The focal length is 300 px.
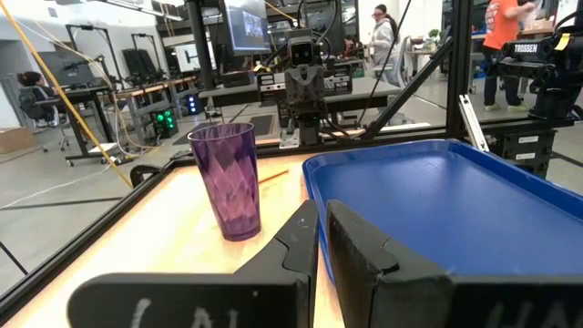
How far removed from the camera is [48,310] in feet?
1.12

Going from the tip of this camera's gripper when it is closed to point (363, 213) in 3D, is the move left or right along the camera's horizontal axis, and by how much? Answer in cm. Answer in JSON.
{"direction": "right", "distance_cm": 9.6}

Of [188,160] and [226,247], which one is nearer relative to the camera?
[226,247]

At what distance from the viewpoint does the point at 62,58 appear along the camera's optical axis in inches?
152.18

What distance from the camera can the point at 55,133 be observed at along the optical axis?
16.480ft

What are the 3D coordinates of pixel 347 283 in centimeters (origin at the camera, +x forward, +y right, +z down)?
(7.9, 1.4, 3.1)

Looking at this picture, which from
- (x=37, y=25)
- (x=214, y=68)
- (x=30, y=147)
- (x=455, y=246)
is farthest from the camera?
(x=30, y=147)

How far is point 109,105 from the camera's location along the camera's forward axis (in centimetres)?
430.2

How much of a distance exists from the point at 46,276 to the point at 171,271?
0.17 m

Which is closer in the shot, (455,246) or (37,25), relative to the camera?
(455,246)

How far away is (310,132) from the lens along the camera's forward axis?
0.75m

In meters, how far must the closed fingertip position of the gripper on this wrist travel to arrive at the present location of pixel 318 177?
0.49

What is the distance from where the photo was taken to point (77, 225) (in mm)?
2499

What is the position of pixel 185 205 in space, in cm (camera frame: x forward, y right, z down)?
(55.5, -20.5, 7.2)

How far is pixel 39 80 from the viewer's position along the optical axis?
4188 millimetres

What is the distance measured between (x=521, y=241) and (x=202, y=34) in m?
1.05

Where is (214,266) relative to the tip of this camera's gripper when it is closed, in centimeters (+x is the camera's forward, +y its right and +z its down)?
(26.9, -11.2, 10.9)

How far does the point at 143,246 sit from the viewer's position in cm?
44.2

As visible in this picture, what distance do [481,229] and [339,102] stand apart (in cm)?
79.4

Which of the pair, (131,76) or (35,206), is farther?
(131,76)

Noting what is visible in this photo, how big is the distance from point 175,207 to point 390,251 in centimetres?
54.6

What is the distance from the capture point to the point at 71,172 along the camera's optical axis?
390.3 cm

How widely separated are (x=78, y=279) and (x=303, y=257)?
0.45 meters

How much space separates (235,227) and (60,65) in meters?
4.79

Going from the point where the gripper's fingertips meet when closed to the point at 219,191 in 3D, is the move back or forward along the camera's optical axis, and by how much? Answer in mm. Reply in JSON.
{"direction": "forward", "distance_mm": 286}

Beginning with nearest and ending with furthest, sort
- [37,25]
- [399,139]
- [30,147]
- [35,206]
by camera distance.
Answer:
[399,139] → [35,206] → [37,25] → [30,147]

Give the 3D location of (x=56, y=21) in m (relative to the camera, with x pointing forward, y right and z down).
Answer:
(3.896, -3.176, -1.943)
